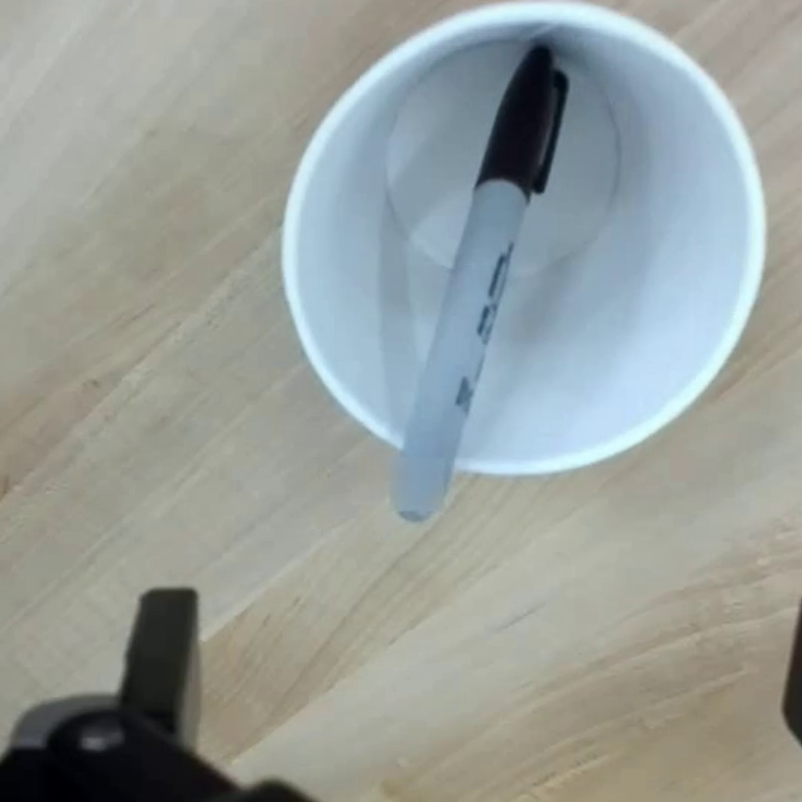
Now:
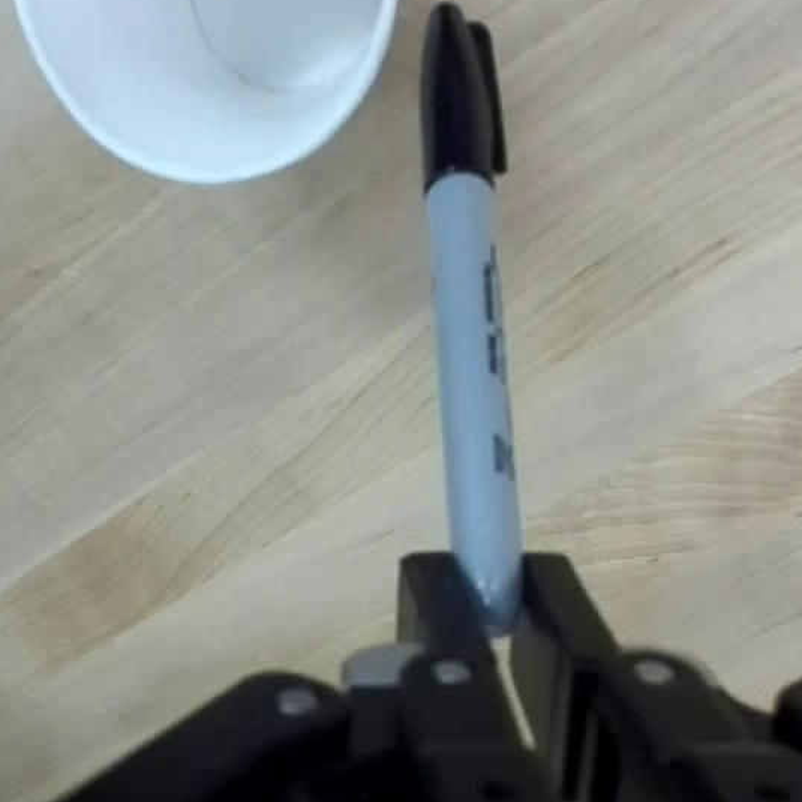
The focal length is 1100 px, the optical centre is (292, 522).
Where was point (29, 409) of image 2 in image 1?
[104, 532]
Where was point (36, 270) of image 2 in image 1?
[95, 380]
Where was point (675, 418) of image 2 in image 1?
out of view
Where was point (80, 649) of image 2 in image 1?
hidden
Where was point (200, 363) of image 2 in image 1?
[295, 456]
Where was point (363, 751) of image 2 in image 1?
on the gripper
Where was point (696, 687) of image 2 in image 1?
on the gripper
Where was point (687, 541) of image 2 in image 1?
out of view
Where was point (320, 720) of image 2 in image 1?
on the gripper
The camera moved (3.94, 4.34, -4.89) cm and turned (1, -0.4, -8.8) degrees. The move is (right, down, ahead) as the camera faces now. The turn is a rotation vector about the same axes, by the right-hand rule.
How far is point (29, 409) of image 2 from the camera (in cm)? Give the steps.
In image 1: (104, 532)
Lens distortion: small
With the camera's turn undone = (104, 532) rotated by (-1, 0.4, 8.8) degrees = (111, 523)
Disparity in y = 523 - 409 = 114 px
Pixels from centre = 523 - 522 = 1 px
Depth = (focal length × move down - pixels from centre × move ahead) / disparity = (1100 × 4.34 - 1 × (-4.89)) / 114 = (4774 - (-4.89)) / 114 = 4778.89 / 114 = 41.9 cm
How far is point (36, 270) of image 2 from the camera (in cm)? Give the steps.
In image 1: (95, 380)
Lens distortion: small
With the camera's turn undone = (95, 380) rotated by (-1, 0.4, 8.8) degrees = (126, 372)
Disparity in y = 372 - 270 = 102 px
Pixels from centre = 372 - 522 = -150 px
Depth = (focal length × move down - pixels from centre × move ahead) / disparity = (1100 × 4.34 - (-150) × (-4.89)) / 102 = (4774 - 733.5) / 102 = 4040.5 / 102 = 39.6 cm
